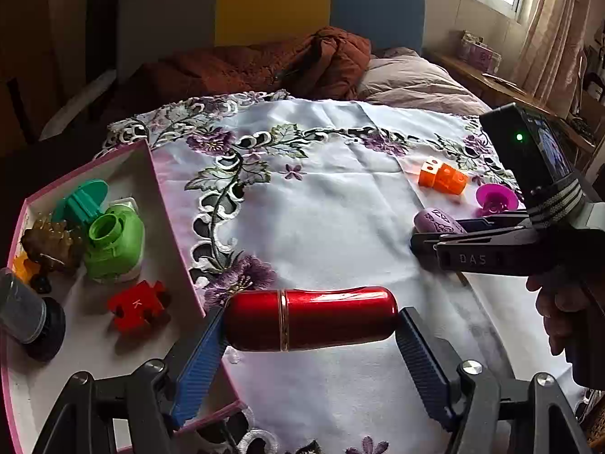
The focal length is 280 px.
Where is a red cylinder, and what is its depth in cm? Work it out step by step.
Position in the image: (261, 319)
Edge pixels: (309, 291), (311, 348)
Span in the image = √((311 - 309)² + (348 - 291)²) = 57 px
Real span ≈ 2.3 cm
Distance = focal length · real span / span in the image = 280 · 2.3 / 57 = 11.3 cm
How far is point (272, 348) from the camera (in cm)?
10.5
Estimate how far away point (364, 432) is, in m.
0.136
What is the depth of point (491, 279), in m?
0.228
